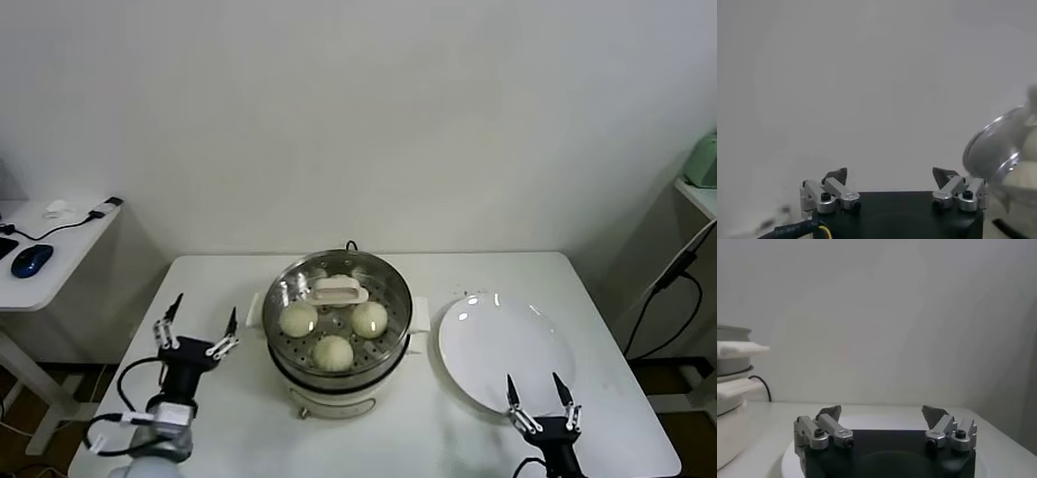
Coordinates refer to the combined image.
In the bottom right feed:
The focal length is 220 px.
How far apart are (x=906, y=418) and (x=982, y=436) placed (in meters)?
0.181

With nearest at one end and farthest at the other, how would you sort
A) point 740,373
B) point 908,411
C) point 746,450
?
point 740,373 < point 746,450 < point 908,411

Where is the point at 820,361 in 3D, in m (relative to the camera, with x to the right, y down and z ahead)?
(-0.175, 0.009, 0.671)

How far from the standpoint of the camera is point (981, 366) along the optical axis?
705 millimetres

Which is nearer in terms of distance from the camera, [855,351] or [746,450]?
[746,450]

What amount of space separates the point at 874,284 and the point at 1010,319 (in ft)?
1.460

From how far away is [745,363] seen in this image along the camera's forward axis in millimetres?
356

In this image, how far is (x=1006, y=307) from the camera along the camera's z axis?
2.250 feet

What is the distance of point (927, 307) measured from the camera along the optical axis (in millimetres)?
669

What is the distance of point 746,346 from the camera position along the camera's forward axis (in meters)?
0.312

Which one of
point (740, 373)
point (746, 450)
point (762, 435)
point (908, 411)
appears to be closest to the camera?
point (740, 373)

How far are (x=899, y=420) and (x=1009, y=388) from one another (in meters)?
0.435

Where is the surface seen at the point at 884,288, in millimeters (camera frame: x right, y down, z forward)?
(23, -211, 654)

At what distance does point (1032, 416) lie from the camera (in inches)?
29.19

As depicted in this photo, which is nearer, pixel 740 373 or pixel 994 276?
pixel 740 373

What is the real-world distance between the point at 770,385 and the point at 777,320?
20.4cm

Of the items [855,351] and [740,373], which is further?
[855,351]

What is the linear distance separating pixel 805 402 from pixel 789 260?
43.7 cm

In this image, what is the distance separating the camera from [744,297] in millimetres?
651

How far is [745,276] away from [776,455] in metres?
0.549

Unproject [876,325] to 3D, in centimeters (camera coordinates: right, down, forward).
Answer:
(-0.2, -10.3, 66.6)

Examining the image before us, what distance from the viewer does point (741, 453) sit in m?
0.363

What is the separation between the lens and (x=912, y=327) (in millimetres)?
674
